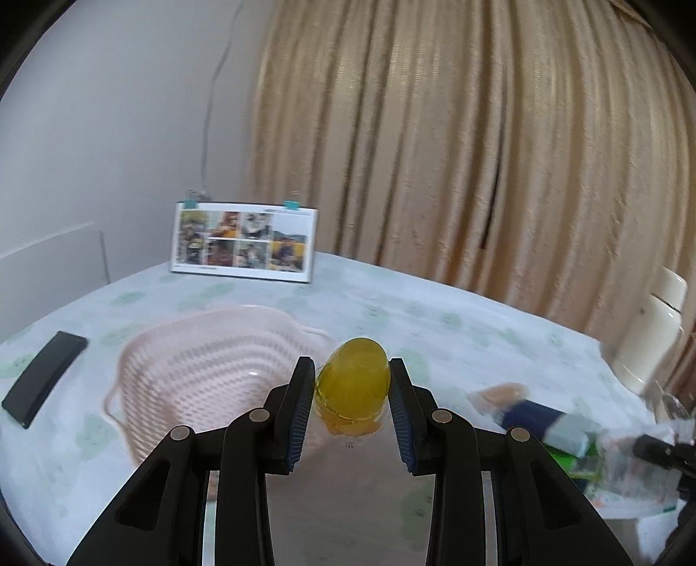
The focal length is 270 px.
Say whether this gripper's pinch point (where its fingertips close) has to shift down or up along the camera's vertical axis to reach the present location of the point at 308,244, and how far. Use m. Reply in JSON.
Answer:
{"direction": "up", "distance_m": 0.131}

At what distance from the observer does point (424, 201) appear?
2.978ft

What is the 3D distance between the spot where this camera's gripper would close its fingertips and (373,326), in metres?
0.266

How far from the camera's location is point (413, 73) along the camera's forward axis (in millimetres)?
661

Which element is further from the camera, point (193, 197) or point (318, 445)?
point (193, 197)

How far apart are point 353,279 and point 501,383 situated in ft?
1.106

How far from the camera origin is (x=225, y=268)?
470 mm

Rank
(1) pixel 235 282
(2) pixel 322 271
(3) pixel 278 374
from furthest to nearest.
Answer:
(2) pixel 322 271, (1) pixel 235 282, (3) pixel 278 374

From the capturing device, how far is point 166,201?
0.801 m

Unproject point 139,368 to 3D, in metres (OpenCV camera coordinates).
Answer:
(-0.173, 0.061, 0.165)

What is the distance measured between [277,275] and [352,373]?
0.411 m

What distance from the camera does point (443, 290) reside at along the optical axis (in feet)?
1.641

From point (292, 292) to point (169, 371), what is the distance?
280 mm

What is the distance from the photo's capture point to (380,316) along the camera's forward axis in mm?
425

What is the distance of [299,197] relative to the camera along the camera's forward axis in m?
1.004

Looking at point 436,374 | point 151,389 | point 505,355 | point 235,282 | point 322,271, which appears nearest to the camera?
point 151,389

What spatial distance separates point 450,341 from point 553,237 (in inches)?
29.52

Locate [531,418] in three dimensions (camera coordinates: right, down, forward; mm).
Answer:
(184, 123, 203)

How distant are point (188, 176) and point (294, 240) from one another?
747mm

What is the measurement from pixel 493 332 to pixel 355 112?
86.1 cm

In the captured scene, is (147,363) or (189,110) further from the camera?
(189,110)

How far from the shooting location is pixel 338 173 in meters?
0.916

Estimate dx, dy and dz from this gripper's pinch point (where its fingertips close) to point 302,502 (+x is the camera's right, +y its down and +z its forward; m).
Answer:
(-0.033, 0.113, 0.017)

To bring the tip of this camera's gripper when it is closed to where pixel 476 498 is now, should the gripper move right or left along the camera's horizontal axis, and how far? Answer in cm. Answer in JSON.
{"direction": "right", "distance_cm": 2.9}

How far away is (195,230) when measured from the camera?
45.0cm

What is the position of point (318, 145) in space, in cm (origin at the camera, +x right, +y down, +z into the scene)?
(-11.8, -57.1, 90.4)
